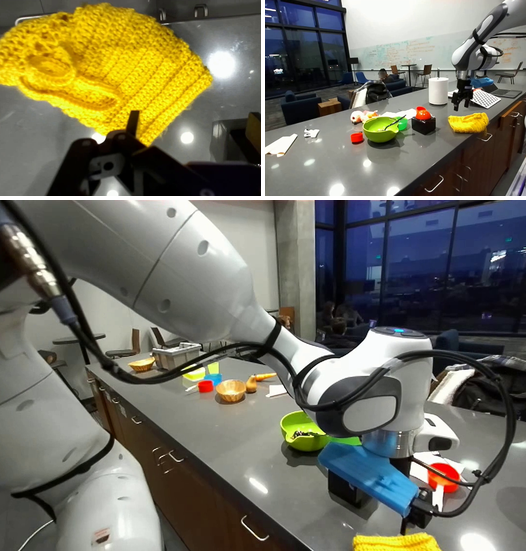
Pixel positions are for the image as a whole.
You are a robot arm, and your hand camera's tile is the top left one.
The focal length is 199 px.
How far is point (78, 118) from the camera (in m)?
0.261
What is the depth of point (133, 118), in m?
0.138
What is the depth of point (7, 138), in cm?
30.4
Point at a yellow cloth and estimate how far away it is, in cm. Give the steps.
Pixel: (125, 54)
Endpoints: (17, 25), (189, 105)
Size in pixels = sqrt((189 - 17)^2 + (105 - 25)^2) = 190 px
Actual size: about 21.5 cm
Depth = focal length * actual size / size in pixels = 199 * 21.5 / 190 = 22.5 cm
